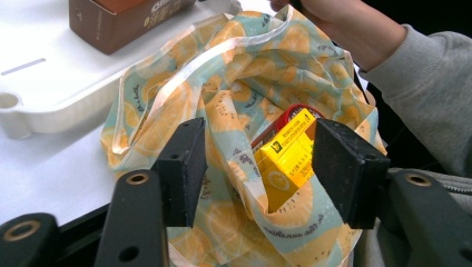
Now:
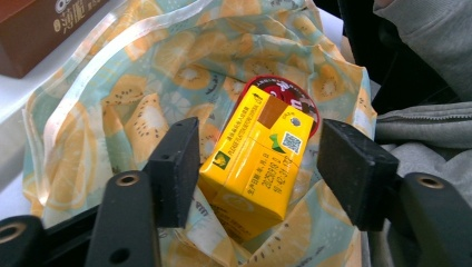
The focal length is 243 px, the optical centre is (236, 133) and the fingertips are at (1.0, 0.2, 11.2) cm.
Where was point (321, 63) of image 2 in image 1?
[348, 104]
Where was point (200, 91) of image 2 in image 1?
[241, 104]
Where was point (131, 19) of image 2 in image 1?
[227, 35]
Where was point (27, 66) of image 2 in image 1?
[115, 47]
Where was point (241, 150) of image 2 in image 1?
[290, 146]
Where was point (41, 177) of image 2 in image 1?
[118, 131]
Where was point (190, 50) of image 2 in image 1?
[246, 68]
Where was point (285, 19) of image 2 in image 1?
[324, 63]
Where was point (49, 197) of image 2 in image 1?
[138, 144]
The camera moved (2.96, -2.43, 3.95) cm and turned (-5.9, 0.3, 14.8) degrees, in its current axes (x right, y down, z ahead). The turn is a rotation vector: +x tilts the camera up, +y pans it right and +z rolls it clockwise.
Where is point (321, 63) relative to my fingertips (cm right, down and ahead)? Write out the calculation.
Same point in image 1: (348, 104)
Lens distortion: small
Without the rotation = (348, 104) rotated by (5.9, -0.3, -14.8) degrees = (335, 50)
Shift in x = 335 - 321 = 14 px
Pixels from centre = 335 - 236 = 99 px
Depth = (focal length × move right - pixels from centre × move ahead) / shift = (243 × 2.96 - 99 × 3.95) / 14 = (719.28 - 391.05) / 14 = 328.23 / 14 = 23.4 cm
Right of the camera = (x - centre x) × depth / focal length = (321 - 236) × 23.4 / 243 = 8.2 cm
Down from the camera = (y - centre y) × depth / focal length = (63 - 133) × 23.4 / 243 = -6.7 cm
Offset = (right, down, depth) - fingertips = (8.2, -6.7, 23.4) - (1.0, 0.2, 11.2) = (7.2, -6.9, 12.2) cm
Between the fingers? no
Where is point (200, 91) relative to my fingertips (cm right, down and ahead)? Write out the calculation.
Same point in image 1: (241, 104)
Lens distortion: small
Without the rotation = (241, 104) rotated by (5.9, -0.3, -14.8) degrees = (229, 78)
Shift in x = 229 - 200 = 29 px
Pixels from centre = 229 - 236 = -7 px
Depth = (focal length × move right - pixels from centre × move ahead) / shift = (243 × 2.96 - (-7) × 3.95) / 29 = (719.28 - (-27.65)) / 29 = 746.93 / 29 = 25.8 cm
Right of the camera = (x - centre x) × depth / focal length = (200 - 236) × 25.8 / 243 = -3.8 cm
Down from the camera = (y - centre y) × depth / focal length = (91 - 133) × 25.8 / 243 = -4.5 cm
Offset = (right, down, depth) - fingertips = (-3.8, -4.5, 25.8) - (1.0, 0.2, 11.2) = (-4.8, -4.7, 14.6) cm
Between the fingers? no
